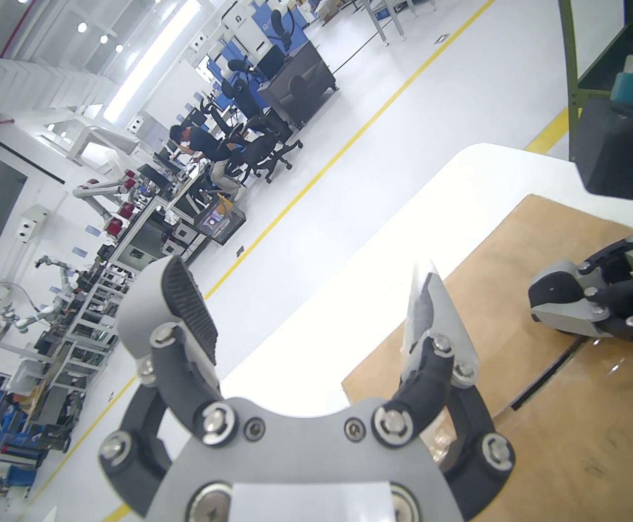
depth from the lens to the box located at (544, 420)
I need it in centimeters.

15.9 centimeters.

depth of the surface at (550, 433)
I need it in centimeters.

15.3 centimeters.

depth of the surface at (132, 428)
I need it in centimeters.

6.8 centimeters.

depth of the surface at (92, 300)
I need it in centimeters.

400.8 centimeters.

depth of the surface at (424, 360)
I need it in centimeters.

7.9 centimeters.

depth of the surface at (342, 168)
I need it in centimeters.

202.2 centimeters.

